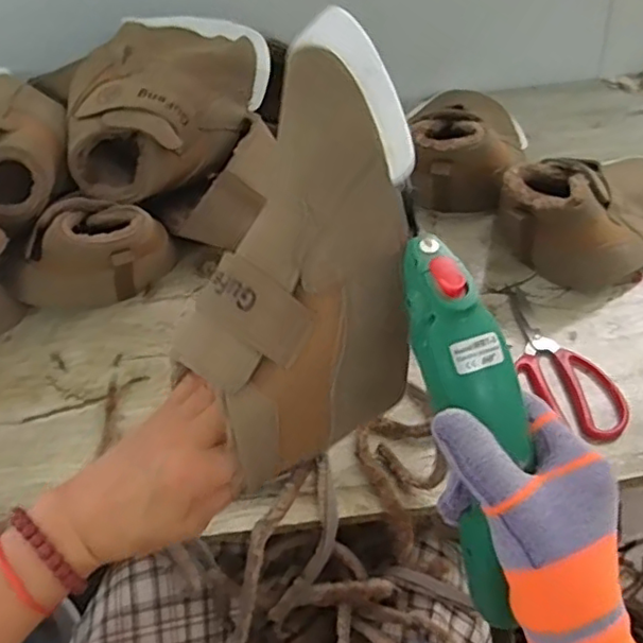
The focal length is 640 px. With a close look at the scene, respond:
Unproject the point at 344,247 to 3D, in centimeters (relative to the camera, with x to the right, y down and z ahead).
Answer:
(1.3, -4.1, 35.1)

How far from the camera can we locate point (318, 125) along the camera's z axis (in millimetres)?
359

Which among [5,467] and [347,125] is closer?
[347,125]

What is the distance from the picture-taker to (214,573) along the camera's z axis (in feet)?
1.75

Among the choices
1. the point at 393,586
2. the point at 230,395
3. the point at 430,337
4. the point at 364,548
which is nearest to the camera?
the point at 430,337

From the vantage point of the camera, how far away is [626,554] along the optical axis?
1.06 meters

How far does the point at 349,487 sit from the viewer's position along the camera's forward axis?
0.57m

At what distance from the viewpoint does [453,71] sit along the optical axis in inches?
35.93

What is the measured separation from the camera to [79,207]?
0.65 meters

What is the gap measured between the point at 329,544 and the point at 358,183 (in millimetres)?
321

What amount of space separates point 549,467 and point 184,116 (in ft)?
1.70

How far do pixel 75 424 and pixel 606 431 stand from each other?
1.608ft

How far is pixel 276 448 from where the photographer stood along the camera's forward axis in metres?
0.36

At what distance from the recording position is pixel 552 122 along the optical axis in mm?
901

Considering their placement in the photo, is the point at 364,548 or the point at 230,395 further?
the point at 364,548

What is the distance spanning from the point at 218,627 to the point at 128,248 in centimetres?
35.2

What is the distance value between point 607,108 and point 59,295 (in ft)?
2.56

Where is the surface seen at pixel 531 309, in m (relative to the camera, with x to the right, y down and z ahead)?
(0.225, -0.014, 0.685)

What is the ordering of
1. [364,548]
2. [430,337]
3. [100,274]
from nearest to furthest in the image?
[430,337] → [364,548] → [100,274]

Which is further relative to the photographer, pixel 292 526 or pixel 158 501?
pixel 292 526

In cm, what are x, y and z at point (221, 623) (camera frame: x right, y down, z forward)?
(-8.4, 25.2, 55.3)

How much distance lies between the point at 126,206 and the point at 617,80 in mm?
758

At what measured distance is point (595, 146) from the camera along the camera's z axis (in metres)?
0.85
